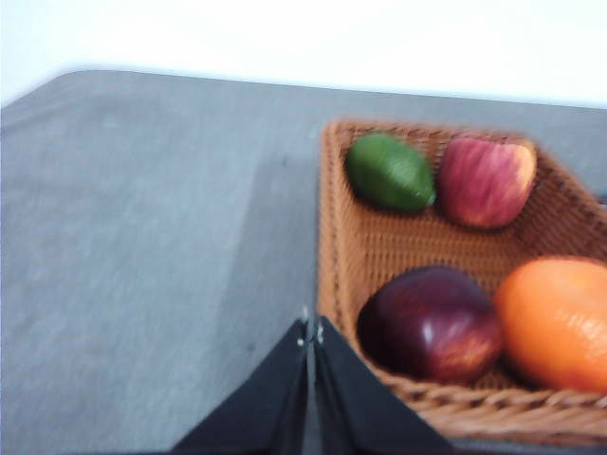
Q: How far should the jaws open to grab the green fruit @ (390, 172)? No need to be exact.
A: approximately 6 cm
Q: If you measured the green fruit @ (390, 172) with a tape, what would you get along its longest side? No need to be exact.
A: approximately 8 cm
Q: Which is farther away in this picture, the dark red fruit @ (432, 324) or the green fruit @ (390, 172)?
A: the green fruit
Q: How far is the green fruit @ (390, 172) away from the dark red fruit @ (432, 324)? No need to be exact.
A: approximately 17 cm
